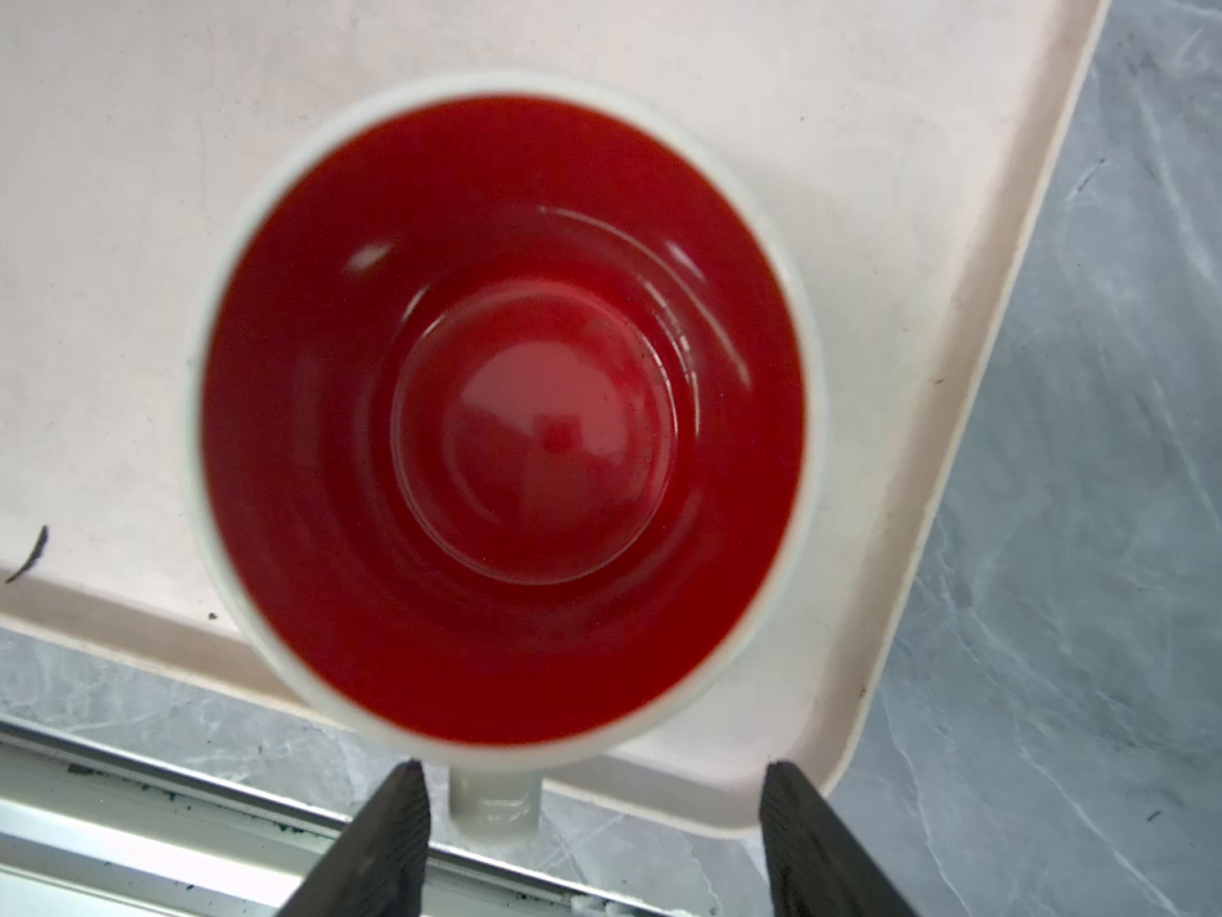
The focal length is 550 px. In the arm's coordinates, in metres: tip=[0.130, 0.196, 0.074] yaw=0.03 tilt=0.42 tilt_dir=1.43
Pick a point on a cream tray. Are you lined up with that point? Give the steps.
Cream tray: pixel (7, 214)
Where the gripper would land: (594, 656)
Gap right in the picture ≈ -0.149 m
Gap up in the picture ≈ 0.111 m
Picture right, in the arm's axes = (cos(yaw), sin(yaw)) = (cos(0.03), sin(0.03)) = (1.000, 0.030)
Picture up, in the arm's axes = (-sin(yaw), cos(yaw)) = (-0.030, 1.000)
Move = gap right × picture right + gap up × picture up = -0.149 × (1.000, 0.030) + 0.111 × (-0.030, 1.000) = (-0.152, 0.107) m
New position = tip + move = (0.130, 0.196) + (-0.152, 0.107) = (-0.022, 0.303) m
Length of the move = √((-0.152)² + 0.107²) = 0.186 m
Lined up (within 0.02 m)? 0.186 ≥ 0.02, so no
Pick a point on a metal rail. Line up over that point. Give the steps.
Metal rail: pixel (92, 851)
Where the gripper would land: (594, 656)
Gap right in the picture ≈ -0.140 m
Gap up in the picture ≈ -0.049 m
Picture right, in the arm's axes = (cos(yaw), sin(yaw)) = (cos(0.03), sin(0.03)) = (1.000, 0.030)
Picture up, in the arm's axes = (-sin(yaw), cos(yaw)) = (-0.030, 1.000)
Move = gap right × picture right + gap up × picture up = -0.140 × (1.000, 0.030) + (-0.049) × (-0.030, 1.000) = (-0.139, -0.053) m
New position = tip + move = (0.130, 0.196) + (-0.139, -0.053) = (-0.009, 0.143) m
Length of the move = √((-0.139)² + (-0.053)²) = 0.149 m
Lined up already (within 0.02 m)? 0.149 ≥ 0.02, so no
